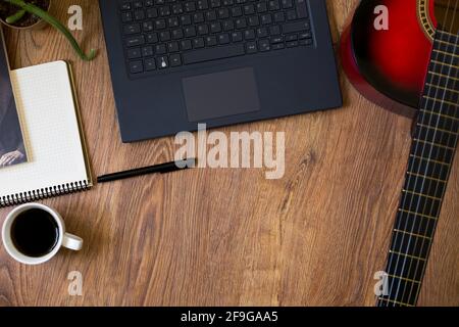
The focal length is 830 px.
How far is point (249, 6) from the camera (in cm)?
118.8
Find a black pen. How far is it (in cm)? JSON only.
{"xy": [149, 171], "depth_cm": 119.6}
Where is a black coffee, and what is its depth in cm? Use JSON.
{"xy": [35, 232], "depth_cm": 115.5}
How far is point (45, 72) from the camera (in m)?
1.202
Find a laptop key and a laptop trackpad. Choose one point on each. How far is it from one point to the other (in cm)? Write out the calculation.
Laptop key: at (213, 53), depth ≈ 118.9 cm
Laptop trackpad: at (220, 94), depth ≈ 119.5 cm
Difference in the image plane ≈ 5.9 cm
Depth difference = 119.5 - 118.9 = 0.6 cm
Straight-line distance = √(difference in the image plane² + depth difference²) = √(5.9² + 0.6²) = 5.9 cm
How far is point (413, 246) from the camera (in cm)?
108.4
